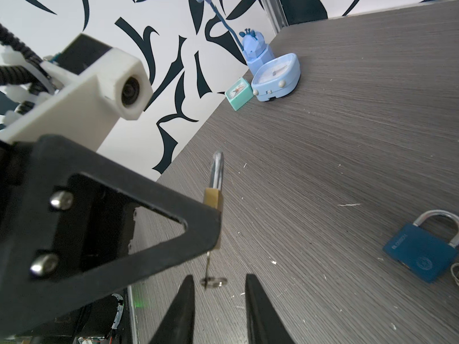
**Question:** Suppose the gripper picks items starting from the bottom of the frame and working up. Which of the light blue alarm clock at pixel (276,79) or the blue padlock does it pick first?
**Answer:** The blue padlock

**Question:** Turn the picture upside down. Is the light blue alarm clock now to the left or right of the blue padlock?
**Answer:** Right

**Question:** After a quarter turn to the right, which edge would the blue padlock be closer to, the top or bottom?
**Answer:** Bottom

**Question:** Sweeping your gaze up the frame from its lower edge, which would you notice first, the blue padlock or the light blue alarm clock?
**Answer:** The blue padlock

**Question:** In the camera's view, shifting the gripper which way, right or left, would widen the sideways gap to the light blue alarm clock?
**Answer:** Left

